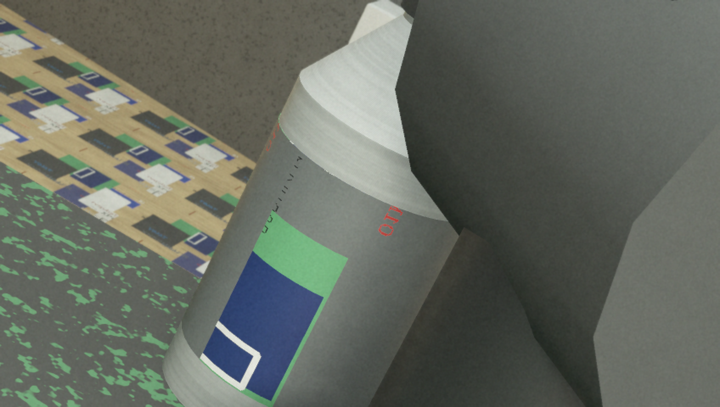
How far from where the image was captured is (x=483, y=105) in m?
0.330

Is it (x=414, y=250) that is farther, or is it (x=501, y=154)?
(x=414, y=250)

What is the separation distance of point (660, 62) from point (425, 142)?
85mm

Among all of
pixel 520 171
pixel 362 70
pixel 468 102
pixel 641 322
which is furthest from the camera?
pixel 362 70

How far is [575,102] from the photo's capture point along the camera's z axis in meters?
0.301

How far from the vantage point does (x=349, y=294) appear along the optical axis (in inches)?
17.38

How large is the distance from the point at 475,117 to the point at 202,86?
2.660m

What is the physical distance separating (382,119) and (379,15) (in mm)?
2302

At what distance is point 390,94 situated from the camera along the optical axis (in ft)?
1.415

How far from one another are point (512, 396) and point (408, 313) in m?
0.131

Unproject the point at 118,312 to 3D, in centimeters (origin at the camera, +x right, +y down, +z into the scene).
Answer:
(-7.6, 3.5, 49.8)

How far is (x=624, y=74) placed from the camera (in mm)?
294

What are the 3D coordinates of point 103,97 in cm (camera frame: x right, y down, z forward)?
(-47.2, -19.6, 289.3)

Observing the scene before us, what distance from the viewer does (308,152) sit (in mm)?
437

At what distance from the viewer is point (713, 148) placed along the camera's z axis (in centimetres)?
27.0

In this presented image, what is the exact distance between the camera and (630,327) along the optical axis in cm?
28.3

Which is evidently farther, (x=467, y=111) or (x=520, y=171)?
(x=467, y=111)
